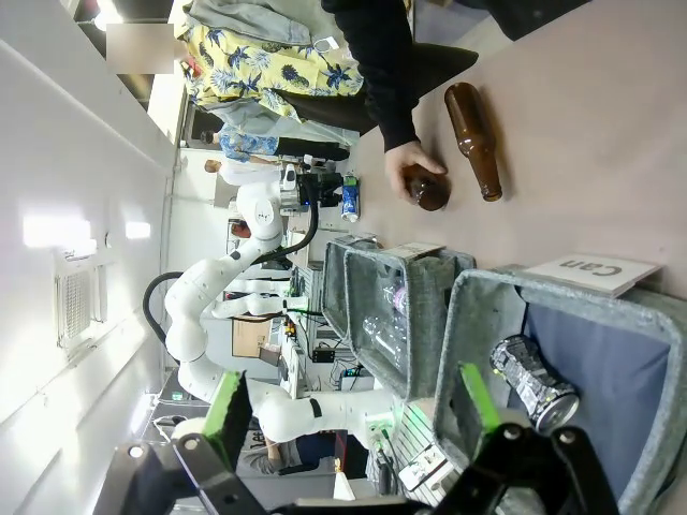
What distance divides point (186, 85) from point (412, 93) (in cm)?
94.1

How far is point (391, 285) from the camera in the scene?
0.741 m

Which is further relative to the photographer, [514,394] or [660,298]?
[514,394]

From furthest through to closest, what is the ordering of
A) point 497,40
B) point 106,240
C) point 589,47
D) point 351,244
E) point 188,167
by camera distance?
point 188,167
point 106,240
point 497,40
point 351,244
point 589,47

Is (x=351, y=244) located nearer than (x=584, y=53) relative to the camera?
No

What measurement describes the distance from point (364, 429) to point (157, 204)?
15.845ft

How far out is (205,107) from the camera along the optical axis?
125.0 centimetres

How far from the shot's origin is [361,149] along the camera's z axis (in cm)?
113.5

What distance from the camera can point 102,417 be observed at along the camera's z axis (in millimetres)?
2929

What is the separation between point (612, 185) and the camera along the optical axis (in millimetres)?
301

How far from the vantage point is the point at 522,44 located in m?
0.419

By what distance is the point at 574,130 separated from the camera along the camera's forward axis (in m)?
0.347

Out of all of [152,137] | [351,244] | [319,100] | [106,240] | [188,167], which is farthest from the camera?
[188,167]

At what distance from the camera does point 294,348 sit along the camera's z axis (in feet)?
8.328

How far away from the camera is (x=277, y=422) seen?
93.5cm

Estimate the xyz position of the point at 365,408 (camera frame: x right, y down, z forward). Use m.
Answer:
(0.062, 0.409, 1.055)

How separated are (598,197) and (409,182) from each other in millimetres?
372

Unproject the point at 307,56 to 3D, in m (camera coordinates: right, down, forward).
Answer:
(-0.103, -0.595, 0.984)

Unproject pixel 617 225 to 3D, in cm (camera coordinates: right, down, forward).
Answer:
(25.6, -3.7, 29.7)

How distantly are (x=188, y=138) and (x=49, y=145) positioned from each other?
3.476 meters

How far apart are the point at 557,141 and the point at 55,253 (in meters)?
3.018

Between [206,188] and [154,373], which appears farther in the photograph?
[206,188]

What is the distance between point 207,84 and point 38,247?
190.8 cm
